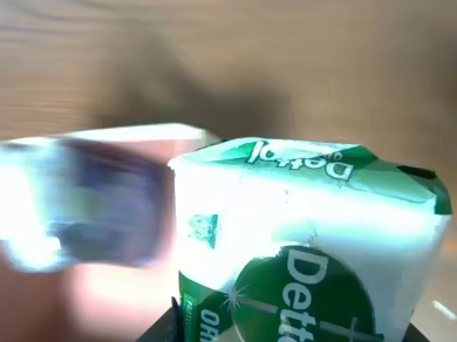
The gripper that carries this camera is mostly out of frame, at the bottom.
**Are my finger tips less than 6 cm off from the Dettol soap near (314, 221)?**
yes

